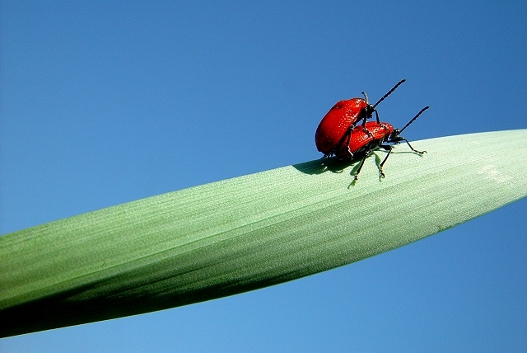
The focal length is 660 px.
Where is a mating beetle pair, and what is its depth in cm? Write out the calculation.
Pixel: (358, 136)
Edge pixels: (314, 134), (427, 108)
Span in pixels = sqrt((427 - 314)**2 + (134 - 108)**2) = 116 px
Physical span ~ 1.2 cm
Depth = focal length * physical span / span in pixels = 660 * 1.2 / 116 = 6.8 cm
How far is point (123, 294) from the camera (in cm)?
4.4
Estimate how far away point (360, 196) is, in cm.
5.1
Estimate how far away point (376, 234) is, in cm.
4.9
